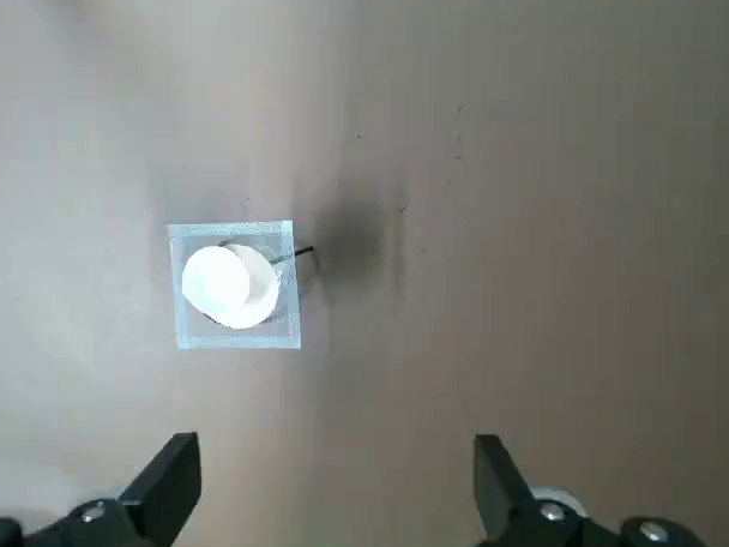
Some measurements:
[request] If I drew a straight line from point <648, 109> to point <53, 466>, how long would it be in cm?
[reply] 89.4cm
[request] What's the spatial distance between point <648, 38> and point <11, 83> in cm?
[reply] 76.2cm
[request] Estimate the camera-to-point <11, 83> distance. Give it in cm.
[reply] 58.0cm
